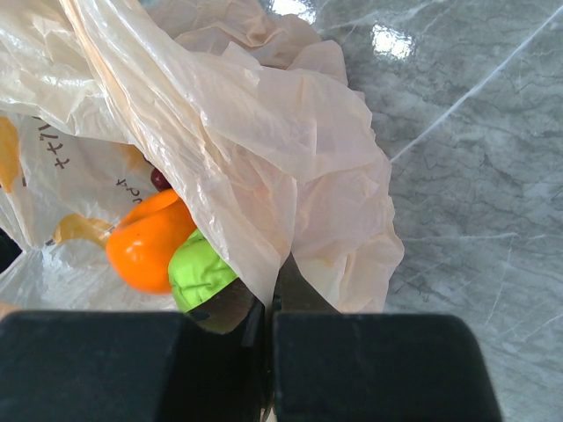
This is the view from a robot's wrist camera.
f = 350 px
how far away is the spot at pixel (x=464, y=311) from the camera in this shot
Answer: The camera is 0.238 m from the spot at pixel (x=464, y=311).
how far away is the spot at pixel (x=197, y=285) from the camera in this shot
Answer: The camera is 0.161 m from the spot at pixel (x=197, y=285).
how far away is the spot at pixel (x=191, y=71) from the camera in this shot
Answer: The camera is 0.113 m from the spot at pixel (x=191, y=71).
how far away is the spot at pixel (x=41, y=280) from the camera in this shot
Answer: The camera is 0.246 m from the spot at pixel (x=41, y=280).
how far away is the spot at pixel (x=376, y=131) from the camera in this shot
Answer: The camera is 0.231 m from the spot at pixel (x=376, y=131).
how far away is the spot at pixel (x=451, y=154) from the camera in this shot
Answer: The camera is 0.215 m from the spot at pixel (x=451, y=154).
